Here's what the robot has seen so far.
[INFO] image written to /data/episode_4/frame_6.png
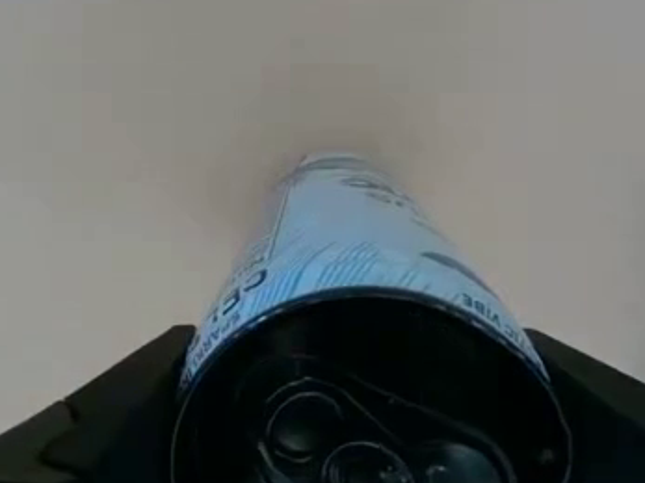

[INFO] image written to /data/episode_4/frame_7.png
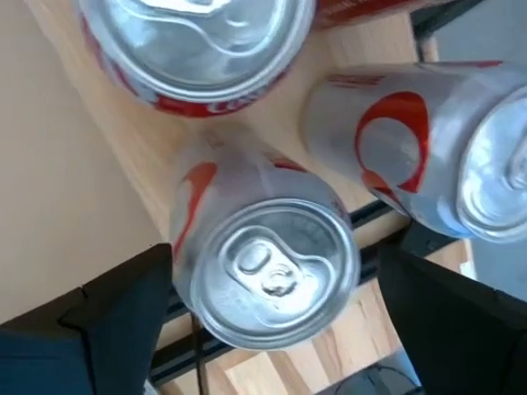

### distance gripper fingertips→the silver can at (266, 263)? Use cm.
0.5 cm

